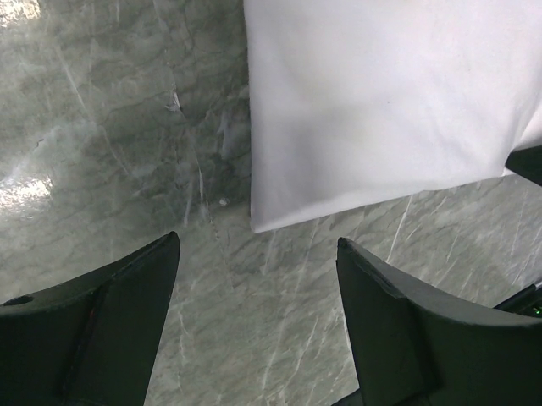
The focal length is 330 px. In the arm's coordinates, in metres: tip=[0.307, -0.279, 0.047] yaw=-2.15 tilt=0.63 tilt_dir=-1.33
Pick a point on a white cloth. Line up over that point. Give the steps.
White cloth: at (384, 99)
Spot straight below the gripper: (230, 213)
Error right in the image ~ 0.085 m
Error up in the image ~ 0.057 m
Image right, in the arm's axes = (cos(yaw), sin(yaw)) = (cos(-2.15), sin(-2.15)) = (-0.547, -0.837)
Image up, in the arm's axes = (-sin(yaw), cos(yaw)) = (0.837, -0.547)
Move = error right * image right + error up * image up = 0.085 * (-0.547, -0.837) + 0.057 * (0.837, -0.547) = (0.001, -0.102) m
New position = tip + move = (0.307, -0.279) + (0.001, -0.102) = (0.308, -0.381) m
Length of the move = sqrt(0.001**2 + (-0.102)**2) = 0.102 m
Lined up to begin with (within 0.02 m)? 0.102 >= 0.02, so no
